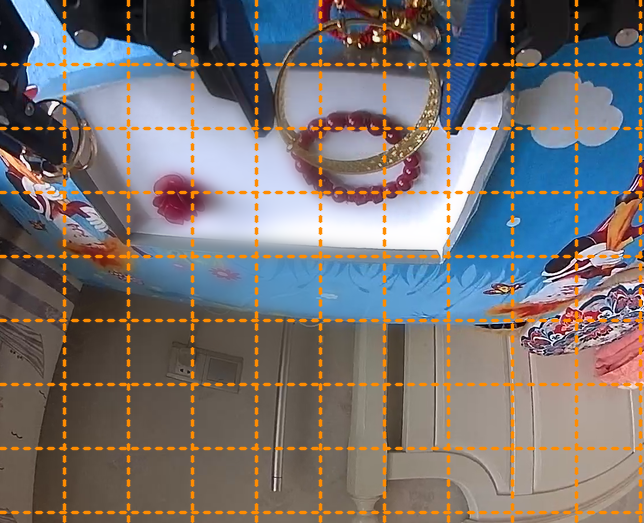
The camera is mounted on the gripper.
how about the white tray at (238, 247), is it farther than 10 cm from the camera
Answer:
Yep.
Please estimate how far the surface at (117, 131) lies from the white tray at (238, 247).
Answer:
14.1 cm.
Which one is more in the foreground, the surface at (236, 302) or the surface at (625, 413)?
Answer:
The surface at (236, 302).
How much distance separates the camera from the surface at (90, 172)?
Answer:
24.4 cm.
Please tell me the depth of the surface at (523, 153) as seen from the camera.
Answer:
20.5 cm.
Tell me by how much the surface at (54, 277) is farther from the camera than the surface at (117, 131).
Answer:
30.7 cm.
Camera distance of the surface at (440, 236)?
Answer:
27.3 cm.
